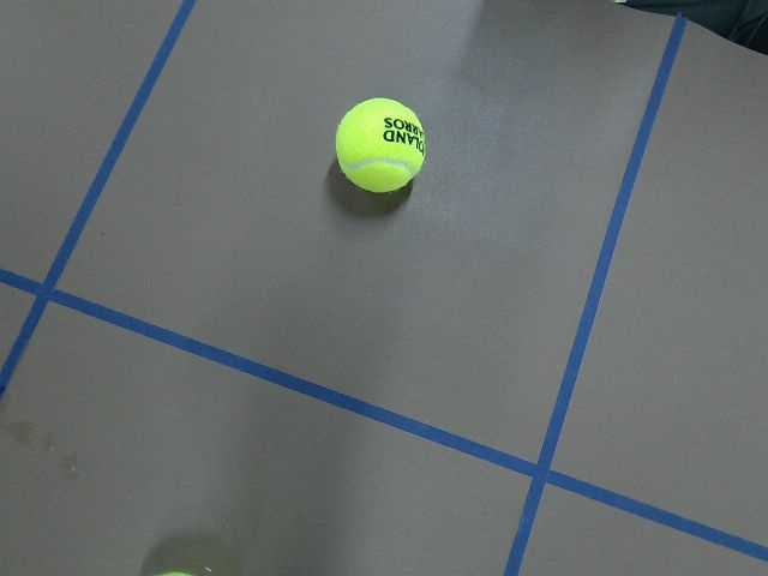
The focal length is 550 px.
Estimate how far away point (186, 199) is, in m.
0.442
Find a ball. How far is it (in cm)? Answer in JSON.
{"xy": [379, 135], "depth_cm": 38.9}
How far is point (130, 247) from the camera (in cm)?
43.4
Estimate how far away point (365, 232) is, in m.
0.443
